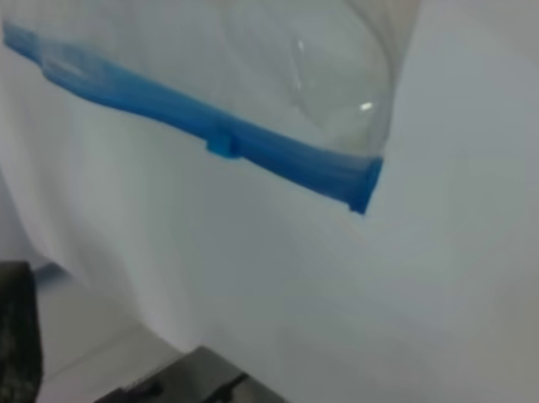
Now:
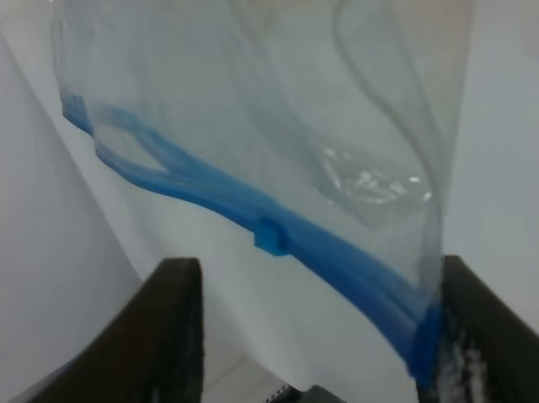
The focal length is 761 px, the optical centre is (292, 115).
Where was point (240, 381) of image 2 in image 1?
[104, 365]
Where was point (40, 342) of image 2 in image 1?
out of view
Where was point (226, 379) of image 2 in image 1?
[91, 362]
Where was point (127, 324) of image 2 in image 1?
on the gripper
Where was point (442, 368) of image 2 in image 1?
on the gripper
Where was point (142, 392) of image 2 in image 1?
on the gripper
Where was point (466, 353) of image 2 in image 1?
on the gripper
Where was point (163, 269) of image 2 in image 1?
on the gripper
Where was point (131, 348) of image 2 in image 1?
on the gripper
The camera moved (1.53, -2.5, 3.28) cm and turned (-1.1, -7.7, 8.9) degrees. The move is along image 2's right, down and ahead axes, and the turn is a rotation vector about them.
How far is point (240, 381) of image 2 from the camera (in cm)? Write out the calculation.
Match in image 1: (104, 365)
Lens distortion: small
With the camera's turn undone = (104, 365) rotated by (1.1, 7.7, -8.9) degrees = (248, 362)
Parallax in y = 362 - 381 = -19 px
Pixels from centre = 362 - 115 = 247 px
Depth = (focal length * move down - pixels from centre * move ahead) / parallax = (761 * (-2.5) - 247 * 3.28) / (-19) = (-1902.5 - 810.16) / (-19) = -2712.66 / (-19) = 142.8 cm
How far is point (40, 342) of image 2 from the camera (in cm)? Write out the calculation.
Match in image 1: out of view, so can't triangulate
Estimated depth ≈ 89.4 cm
